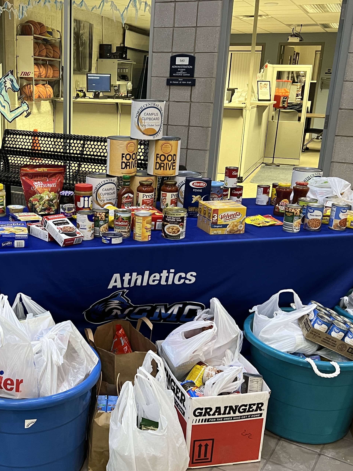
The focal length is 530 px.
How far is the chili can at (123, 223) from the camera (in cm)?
235.5
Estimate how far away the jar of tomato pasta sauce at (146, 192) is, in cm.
264.5
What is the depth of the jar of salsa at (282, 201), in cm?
289.5
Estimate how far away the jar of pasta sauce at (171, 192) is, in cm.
263.9
